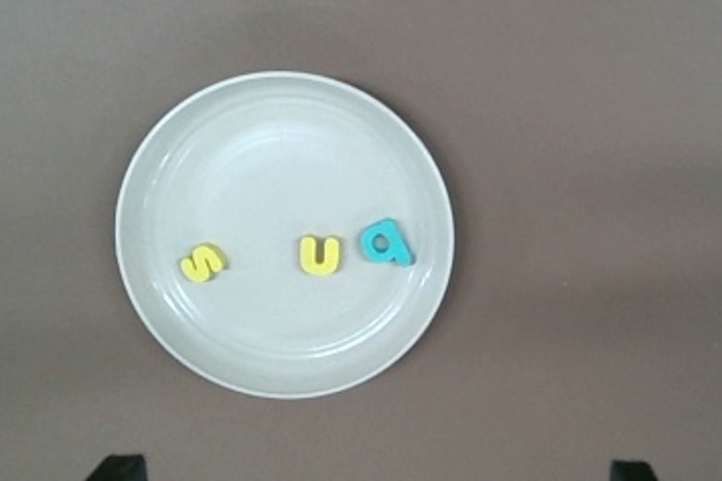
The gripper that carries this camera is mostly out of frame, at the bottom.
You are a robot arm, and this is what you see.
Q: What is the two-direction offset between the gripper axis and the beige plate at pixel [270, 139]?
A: Left 8.7 cm, up 5.5 cm.
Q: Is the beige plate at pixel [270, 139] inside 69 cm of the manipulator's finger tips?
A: Yes.
